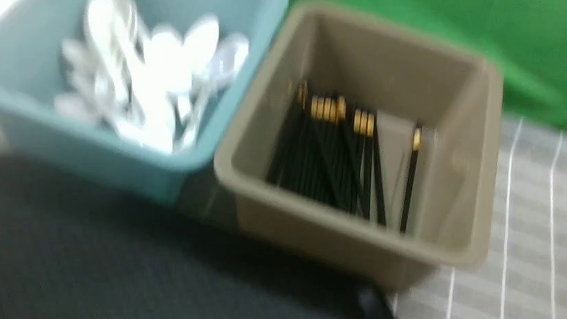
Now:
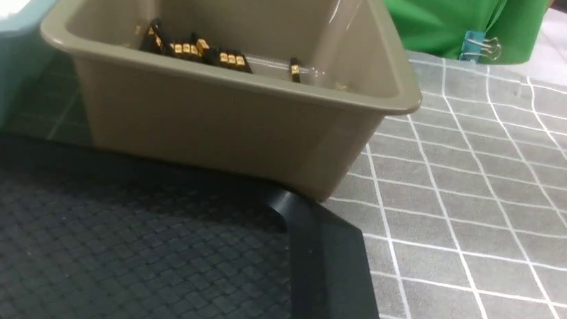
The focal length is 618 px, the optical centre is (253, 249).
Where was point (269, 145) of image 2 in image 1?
[364, 260]
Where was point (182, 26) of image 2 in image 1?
[327, 81]
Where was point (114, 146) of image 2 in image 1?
[251, 232]
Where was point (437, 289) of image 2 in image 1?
out of view
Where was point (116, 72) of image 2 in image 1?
[260, 201]
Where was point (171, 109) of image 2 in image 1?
[295, 226]
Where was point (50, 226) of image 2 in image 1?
[199, 298]
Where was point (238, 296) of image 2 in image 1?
out of view
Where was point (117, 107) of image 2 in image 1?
[258, 215]
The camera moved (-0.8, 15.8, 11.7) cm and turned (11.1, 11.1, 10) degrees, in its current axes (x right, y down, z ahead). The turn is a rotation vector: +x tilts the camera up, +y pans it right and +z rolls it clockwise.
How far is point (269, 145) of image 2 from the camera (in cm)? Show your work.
Match in image 1: (364, 260)
Lens distortion: small
Without the rotation = (364, 260) rotated by (-11.1, -11.1, -10) degrees = (255, 371)
Parallax in y = 371 - 145 = 226 px
Pixels from centre = 371 - 249 = 122 px
Depth = (focal length * move down - pixels from centre * move ahead) / parallax = (618 * 15.8 - 122 * 11.7) / 226 = (9764.4 - 1427.4) / 226 = 8337 / 226 = 36.9 cm
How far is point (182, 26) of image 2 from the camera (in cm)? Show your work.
Match in image 1: (327, 81)
Lens distortion: small
Without the rotation = (327, 81) rotated by (-11.1, -11.1, -10) degrees = (188, 205)
Parallax in y = 205 - 26 = 179 px
Pixels from centre = 205 - 249 = -44 px
Depth = (focal length * move down - pixels from centre * move ahead) / parallax = (618 * 15.8 - (-44) * 11.7) / 179 = (9764.4 - (-514.8)) / 179 = 10279.2 / 179 = 57.4 cm
